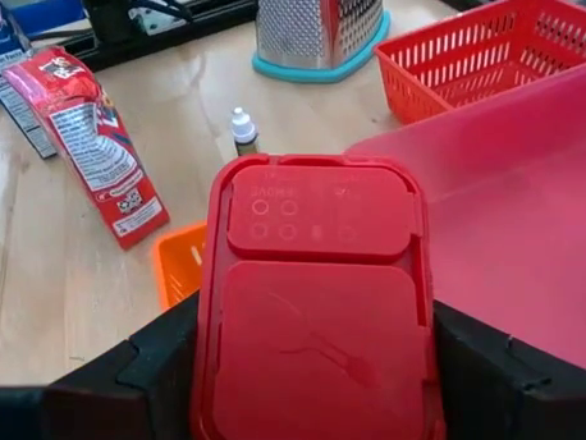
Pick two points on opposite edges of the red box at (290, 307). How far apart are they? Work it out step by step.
Real size ~ 4.7 cm
Edges: (200, 307), (431, 307)
Size in the image = 431 - 200 = 231 px
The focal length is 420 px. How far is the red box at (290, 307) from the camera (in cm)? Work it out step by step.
Distance = focal length * real size / size in the image = 420 * 4.7 / 231 = 8.5 cm
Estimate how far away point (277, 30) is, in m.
0.392
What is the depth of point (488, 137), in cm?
26.9
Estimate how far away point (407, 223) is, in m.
0.087
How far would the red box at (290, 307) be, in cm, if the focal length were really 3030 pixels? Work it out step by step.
Distance = focal length * real size / size in the image = 3030 * 4.7 / 231 = 61.6 cm
